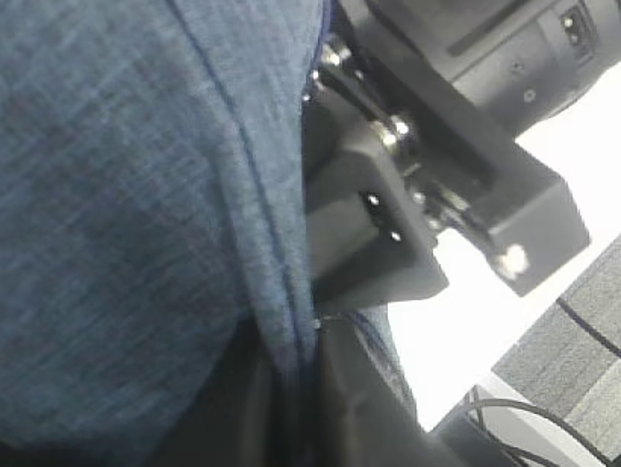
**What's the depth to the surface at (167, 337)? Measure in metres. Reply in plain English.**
Its depth is about 0.118 meters.

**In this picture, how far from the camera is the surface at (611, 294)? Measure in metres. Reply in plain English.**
Depth: 1.473 meters.

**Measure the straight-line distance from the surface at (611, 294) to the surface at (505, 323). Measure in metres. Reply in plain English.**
Just about 1.160 meters.

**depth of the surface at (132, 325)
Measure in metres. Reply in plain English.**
It's 0.116 meters away.

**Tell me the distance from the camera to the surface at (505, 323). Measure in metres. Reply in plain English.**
The camera is 0.414 meters from the surface at (505, 323).

